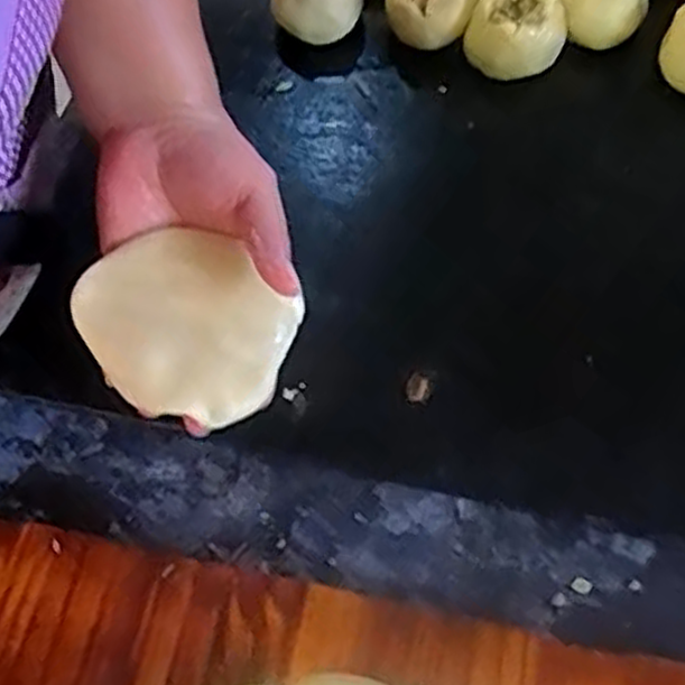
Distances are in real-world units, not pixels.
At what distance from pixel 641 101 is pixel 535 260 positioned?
172 mm

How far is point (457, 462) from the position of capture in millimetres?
562

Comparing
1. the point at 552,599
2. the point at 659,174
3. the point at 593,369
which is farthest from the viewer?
the point at 659,174

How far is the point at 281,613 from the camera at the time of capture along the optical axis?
18.28 inches

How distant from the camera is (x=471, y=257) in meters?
0.648

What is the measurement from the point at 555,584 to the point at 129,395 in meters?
0.277

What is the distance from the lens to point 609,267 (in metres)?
0.619

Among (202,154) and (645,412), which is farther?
(645,412)

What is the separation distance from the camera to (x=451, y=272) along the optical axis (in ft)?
2.108

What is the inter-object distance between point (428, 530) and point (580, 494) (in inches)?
3.76

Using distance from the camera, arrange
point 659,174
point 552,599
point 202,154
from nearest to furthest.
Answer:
point 202,154, point 552,599, point 659,174

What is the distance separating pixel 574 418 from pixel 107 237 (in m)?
0.320

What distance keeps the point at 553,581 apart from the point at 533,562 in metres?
0.015

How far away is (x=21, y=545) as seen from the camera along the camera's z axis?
48.9 centimetres

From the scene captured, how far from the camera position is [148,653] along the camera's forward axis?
461mm

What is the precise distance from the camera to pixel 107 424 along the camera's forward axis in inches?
22.96

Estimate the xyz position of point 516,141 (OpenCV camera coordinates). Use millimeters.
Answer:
(135, -157, 679)

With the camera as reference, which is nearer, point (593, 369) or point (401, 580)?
point (401, 580)

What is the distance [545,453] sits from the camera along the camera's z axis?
565 mm

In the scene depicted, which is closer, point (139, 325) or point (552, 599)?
point (139, 325)

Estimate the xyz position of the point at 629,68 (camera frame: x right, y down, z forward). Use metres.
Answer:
(0.233, -0.223, 0.709)

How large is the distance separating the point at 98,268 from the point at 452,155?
327 mm

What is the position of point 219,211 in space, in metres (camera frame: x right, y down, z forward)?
(-0.062, -0.066, 0.434)
